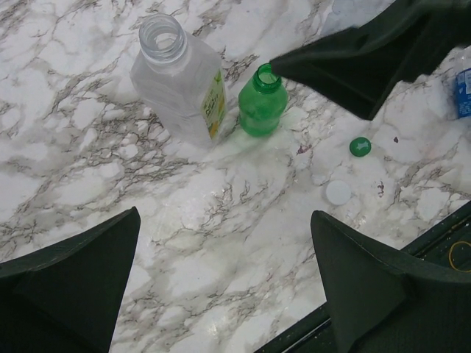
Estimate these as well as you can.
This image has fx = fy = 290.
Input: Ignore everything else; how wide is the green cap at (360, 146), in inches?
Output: 1.2in
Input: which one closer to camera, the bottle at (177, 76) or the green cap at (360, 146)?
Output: The bottle
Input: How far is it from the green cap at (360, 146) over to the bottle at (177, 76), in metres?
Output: 0.304m
